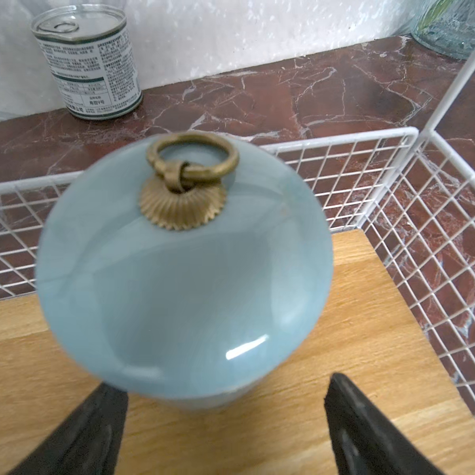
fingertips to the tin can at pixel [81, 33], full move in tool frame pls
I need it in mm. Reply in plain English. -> To get to the tin can: 112 mm left, 127 mm up and 189 mm forward.
